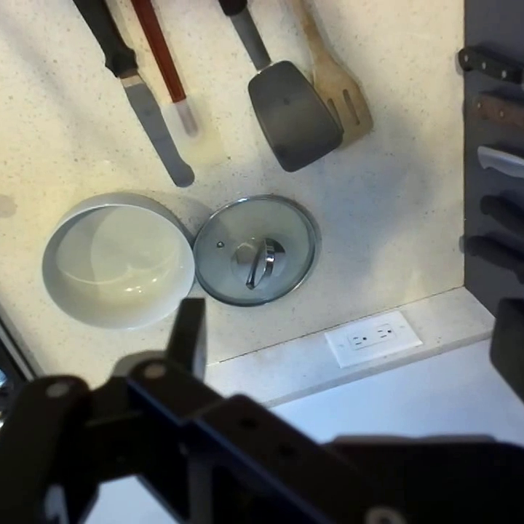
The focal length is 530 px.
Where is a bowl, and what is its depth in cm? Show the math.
Position in the image: (118, 263)
Endpoints: (42, 261), (193, 261)
Size in the image = 193 - 42 = 151 px
Real size ≈ 17.9 cm
Depth = focal length · real size / size in the image = 530 · 17.9 / 151 = 62.8 cm
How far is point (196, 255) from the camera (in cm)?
69.9
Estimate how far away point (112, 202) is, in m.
0.609
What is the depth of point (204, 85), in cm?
59.3
